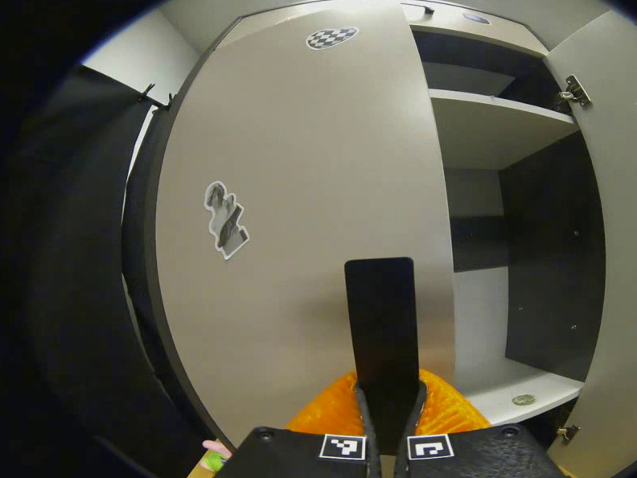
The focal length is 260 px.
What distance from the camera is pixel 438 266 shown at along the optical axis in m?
0.174

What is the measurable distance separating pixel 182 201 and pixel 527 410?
472 mm

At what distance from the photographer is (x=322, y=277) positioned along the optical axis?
0.188 meters

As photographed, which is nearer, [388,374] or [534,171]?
[388,374]

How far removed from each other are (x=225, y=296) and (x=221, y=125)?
17.3cm

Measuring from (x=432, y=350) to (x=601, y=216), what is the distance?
275 mm

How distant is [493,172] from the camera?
16.90 inches

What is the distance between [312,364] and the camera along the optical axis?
187 mm

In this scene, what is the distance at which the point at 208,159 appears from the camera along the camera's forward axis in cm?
21.0

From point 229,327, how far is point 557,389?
43.6cm

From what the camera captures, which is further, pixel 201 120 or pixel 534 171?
pixel 534 171

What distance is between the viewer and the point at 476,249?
0.435m

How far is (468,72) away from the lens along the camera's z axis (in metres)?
0.294

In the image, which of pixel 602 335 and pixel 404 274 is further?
pixel 602 335

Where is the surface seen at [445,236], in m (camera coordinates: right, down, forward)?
(0.093, -0.003, 0.174)

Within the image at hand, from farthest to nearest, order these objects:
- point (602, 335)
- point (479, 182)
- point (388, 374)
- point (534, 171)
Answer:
point (479, 182) → point (534, 171) → point (602, 335) → point (388, 374)

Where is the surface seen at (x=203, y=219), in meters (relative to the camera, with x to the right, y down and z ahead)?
(-0.100, -0.020, 0.205)

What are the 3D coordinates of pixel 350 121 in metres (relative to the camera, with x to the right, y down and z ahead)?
(0.020, -0.111, 0.195)

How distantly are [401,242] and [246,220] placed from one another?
0.399 feet

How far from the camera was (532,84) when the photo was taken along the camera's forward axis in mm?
231

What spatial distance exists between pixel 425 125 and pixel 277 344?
0.237 m

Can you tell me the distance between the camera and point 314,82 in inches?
8.06

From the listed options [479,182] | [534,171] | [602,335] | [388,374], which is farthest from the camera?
[479,182]
